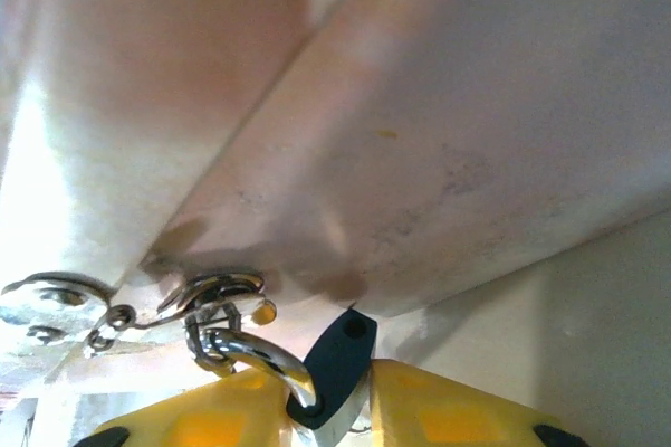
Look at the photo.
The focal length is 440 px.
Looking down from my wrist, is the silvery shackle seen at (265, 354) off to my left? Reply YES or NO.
YES

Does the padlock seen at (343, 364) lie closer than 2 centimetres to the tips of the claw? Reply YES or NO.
YES

